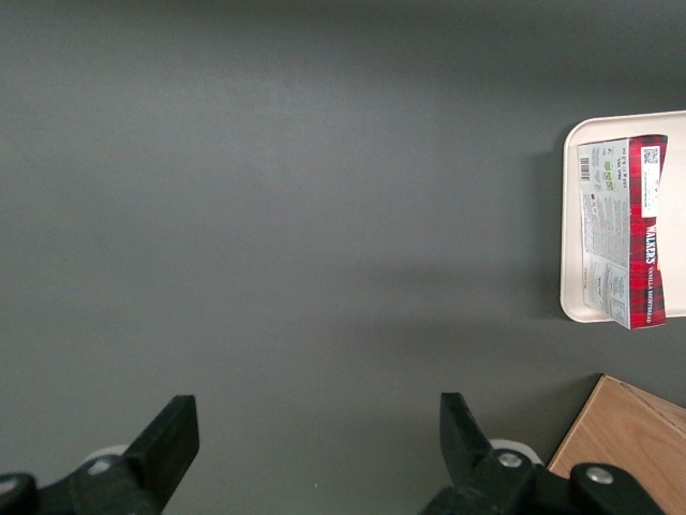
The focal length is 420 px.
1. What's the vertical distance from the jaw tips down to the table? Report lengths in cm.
The fingertips are 40.7 centimeters off the table.
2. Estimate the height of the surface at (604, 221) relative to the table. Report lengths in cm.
Measured up from the table, the surface at (604, 221) is at 4.5 centimeters.
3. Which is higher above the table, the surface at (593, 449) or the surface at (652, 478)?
The one that's higher is the surface at (652, 478).
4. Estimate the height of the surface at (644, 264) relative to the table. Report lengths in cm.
Relative to the table, the height of the surface at (644, 264) is 10.7 centimeters.
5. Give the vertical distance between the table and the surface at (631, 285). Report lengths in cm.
Measured up from the table, the surface at (631, 285) is at 10.1 centimeters.
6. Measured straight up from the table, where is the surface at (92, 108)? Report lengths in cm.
Measured up from the table, the surface at (92, 108) is at 0.0 centimeters.
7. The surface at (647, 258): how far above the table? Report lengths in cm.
Relative to the table, the height of the surface at (647, 258) is 10.8 centimeters.
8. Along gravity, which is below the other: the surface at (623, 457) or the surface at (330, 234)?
The one that's lower is the surface at (330, 234).
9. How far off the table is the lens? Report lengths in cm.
The camera is 55.5 centimeters above the table.
